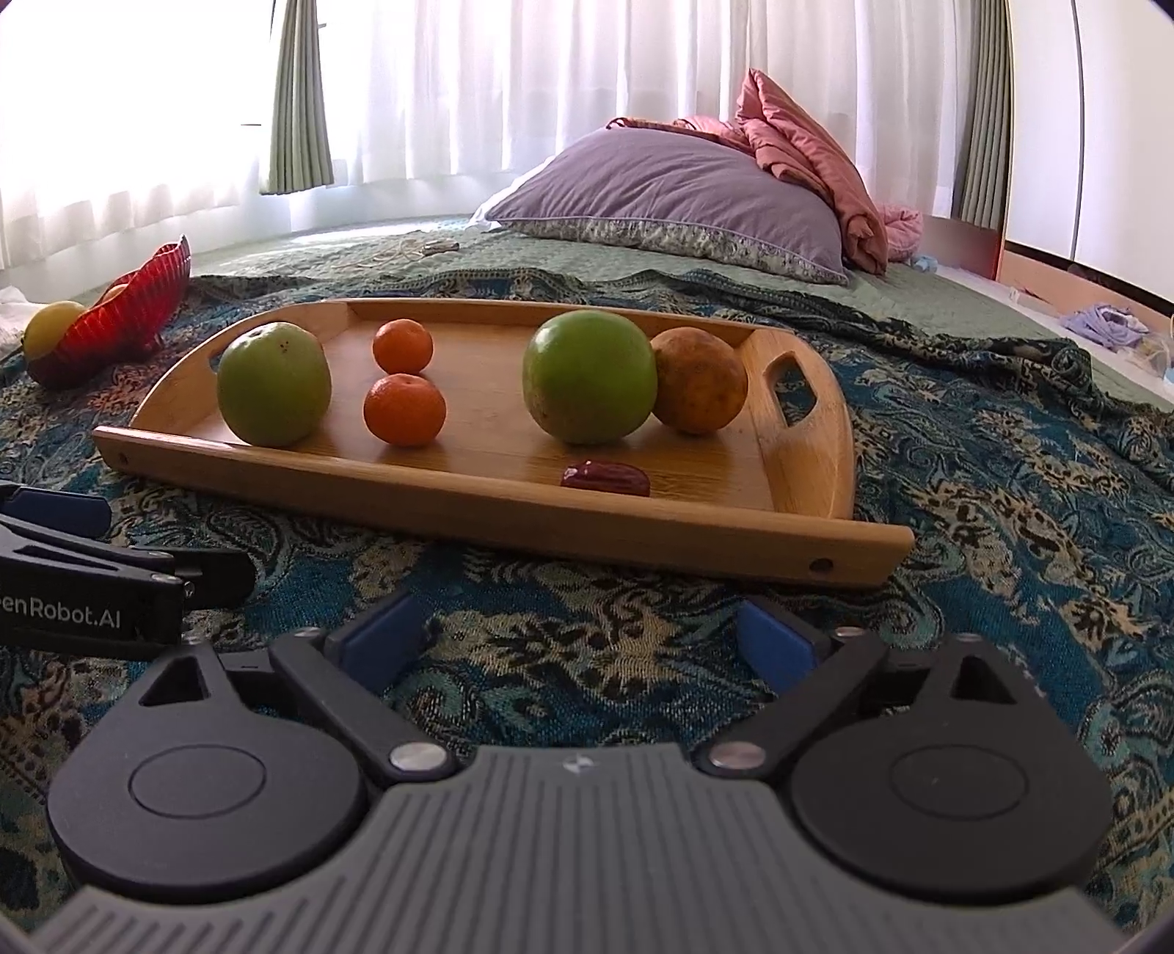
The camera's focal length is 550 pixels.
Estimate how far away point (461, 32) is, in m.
1.287
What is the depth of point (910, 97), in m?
1.170
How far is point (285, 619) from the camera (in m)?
0.152
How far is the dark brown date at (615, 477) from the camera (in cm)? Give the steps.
Real span ≈ 3.0 cm
Edges: (564, 471), (649, 481)
Span in pixels = √((649 − 564)² + (481 − 471)²) = 86 px
Depth = focal length × real span ÷ span in pixels = 550 × 3.0 ÷ 86 = 19.2 cm
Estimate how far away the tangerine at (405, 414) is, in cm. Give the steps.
Real span ≈ 3.2 cm
Edges: (405, 373), (405, 446)
Span in pixels = 446 − 373 = 73 px
Depth = focal length × real span ÷ span in pixels = 550 × 3.2 ÷ 73 = 24.1 cm
